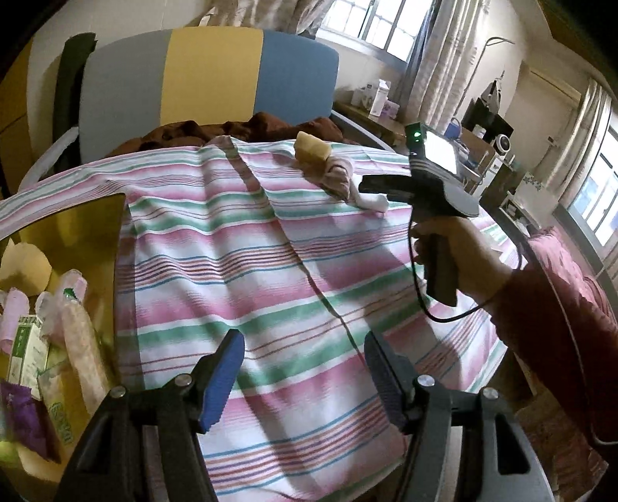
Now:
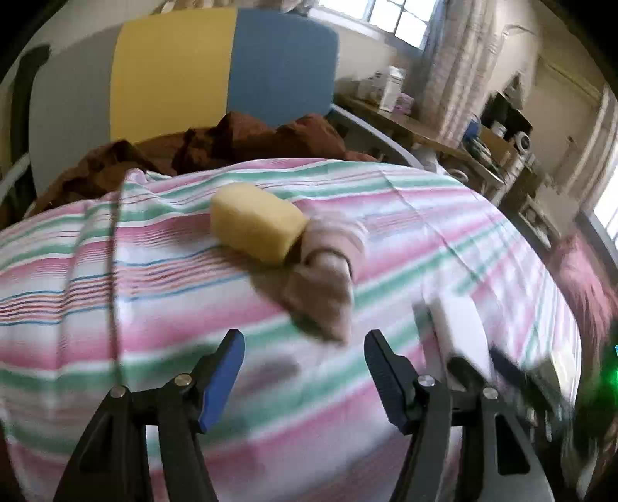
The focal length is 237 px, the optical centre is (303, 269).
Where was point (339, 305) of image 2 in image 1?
[343, 185]
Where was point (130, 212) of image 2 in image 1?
[241, 149]
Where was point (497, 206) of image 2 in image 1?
[478, 200]
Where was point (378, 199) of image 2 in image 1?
[361, 163]
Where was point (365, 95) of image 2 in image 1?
[358, 102]
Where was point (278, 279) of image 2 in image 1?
[316, 180]
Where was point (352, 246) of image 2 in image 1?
[347, 167]
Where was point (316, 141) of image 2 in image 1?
[326, 132]
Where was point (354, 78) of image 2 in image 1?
[349, 88]
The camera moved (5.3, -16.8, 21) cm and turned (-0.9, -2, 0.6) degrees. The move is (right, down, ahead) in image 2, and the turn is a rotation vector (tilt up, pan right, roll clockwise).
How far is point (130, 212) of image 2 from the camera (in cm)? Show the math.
Match in image 1: (241, 149)
Lens distortion: too large to triangulate
Estimated depth ≈ 16.4 cm
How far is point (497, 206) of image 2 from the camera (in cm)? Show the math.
Match in image 1: (478, 200)
Lens distortion: too large to triangulate
Estimated depth ≈ 165.5 cm
